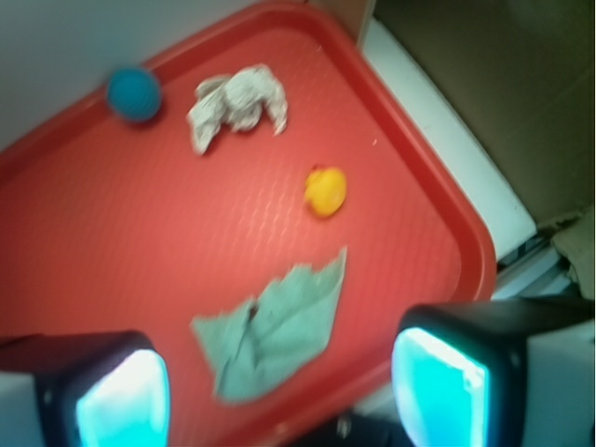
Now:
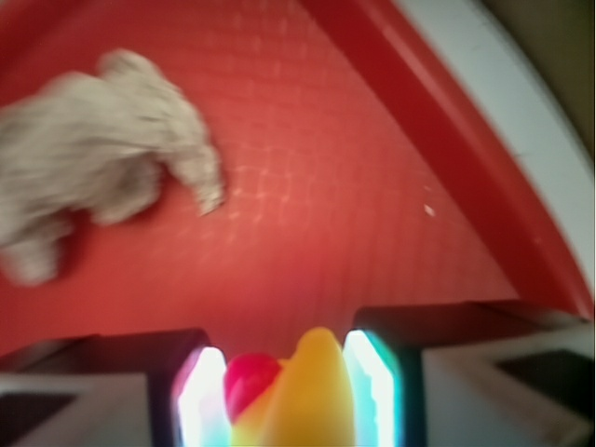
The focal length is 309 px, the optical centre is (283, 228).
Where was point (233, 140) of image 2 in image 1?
[291, 105]
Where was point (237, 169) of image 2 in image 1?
[292, 117]
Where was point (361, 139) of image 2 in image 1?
[347, 110]
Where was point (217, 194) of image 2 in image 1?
[284, 123]
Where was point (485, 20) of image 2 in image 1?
[413, 65]
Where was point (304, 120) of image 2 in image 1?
[323, 101]
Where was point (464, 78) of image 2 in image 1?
[398, 90]
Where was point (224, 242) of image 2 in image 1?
[283, 146]
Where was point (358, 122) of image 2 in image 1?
[346, 103]
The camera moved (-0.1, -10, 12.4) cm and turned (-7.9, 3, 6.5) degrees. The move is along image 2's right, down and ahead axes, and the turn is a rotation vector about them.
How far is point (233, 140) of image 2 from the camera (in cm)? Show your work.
In image 1: (291, 105)
Lens distortion: small
Without the rotation = (291, 105) rotated by (7.9, -3, -6.5) degrees = (257, 53)
Shift in y = 53 - 140 = -87 px
Pixels from centre = 53 - 228 = -175 px
Depth = (focal length · move down - pixels from centre · move ahead) / shift = (309 · (-10) - (-175) · 12.4) / (-87) = (-3090 - (-2170)) / (-87) = -920 / (-87) = 10.6 cm
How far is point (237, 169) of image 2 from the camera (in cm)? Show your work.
In image 1: (292, 117)
Lens distortion: small
Without the rotation = (292, 117) rotated by (7.9, -3, -6.5) degrees = (260, 67)
Shift in y = 67 - 169 = -102 px
Pixels from centre = 67 - 228 = -161 px
Depth = (focal length · move down - pixels from centre · move ahead) / shift = (309 · (-10) - (-161) · 12.4) / (-102) = (-3090 - (-1996.4)) / (-102) = -1093.6 / (-102) = 10.7 cm
